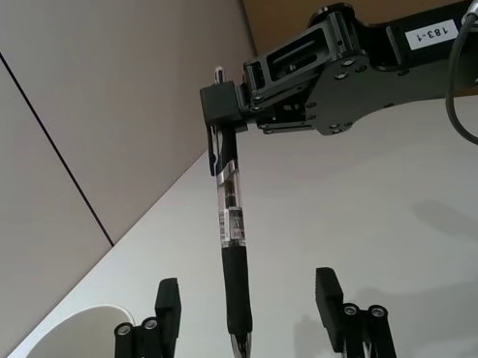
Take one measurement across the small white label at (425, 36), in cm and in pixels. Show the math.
True size ≈ 2.1 cm
Edge pixels: (409, 41), (455, 28)
Apparent size = √((455 − 409)² + (41 − 28)²) = 48 px
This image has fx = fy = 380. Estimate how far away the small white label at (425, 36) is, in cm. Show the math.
Distance from the camera = focal length × true size ÷ apparent size = 380 × 2.1 ÷ 48 = 16.6 cm
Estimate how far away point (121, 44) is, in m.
0.59
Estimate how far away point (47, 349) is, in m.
0.28
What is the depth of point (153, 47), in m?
0.65
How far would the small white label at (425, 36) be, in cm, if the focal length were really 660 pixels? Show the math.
Distance from the camera = focal length × true size ÷ apparent size = 660 × 2.1 ÷ 48 = 28.9 cm
